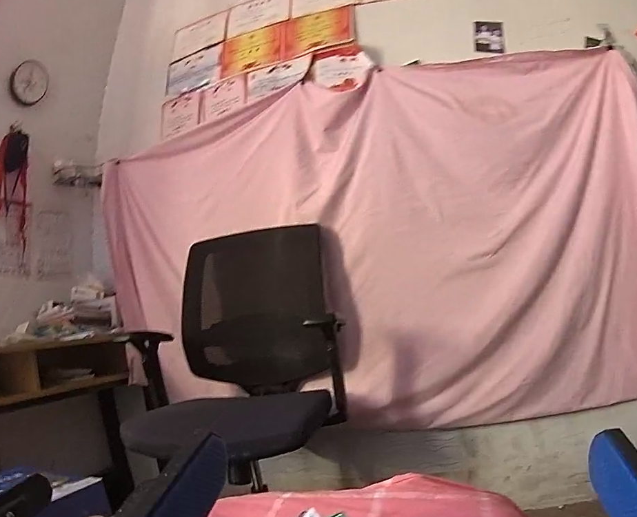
Q1. Camera-to-pixel x=451, y=281 range?
A1. 45.7 in

Q2. I need to know: is pixel x=50, y=171 nearer the camera than pixel x=447, y=312 is?
A2. no

Q3. How far back from pixel x=553, y=365 is pixel x=196, y=344 along the optical axis?
A3. 8.3 in

